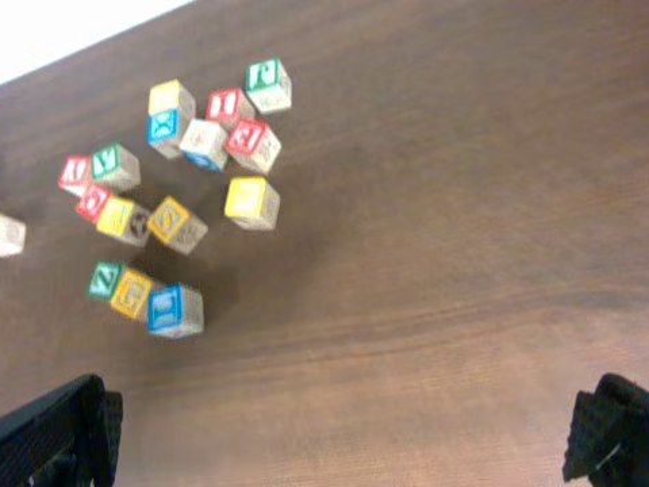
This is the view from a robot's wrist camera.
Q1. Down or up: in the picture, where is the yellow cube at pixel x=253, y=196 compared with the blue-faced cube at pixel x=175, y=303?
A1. up

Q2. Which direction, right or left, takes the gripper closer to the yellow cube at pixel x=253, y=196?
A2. left

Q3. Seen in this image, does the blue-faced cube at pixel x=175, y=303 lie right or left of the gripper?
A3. left

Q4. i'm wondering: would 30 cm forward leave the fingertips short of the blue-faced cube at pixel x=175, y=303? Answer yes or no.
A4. no

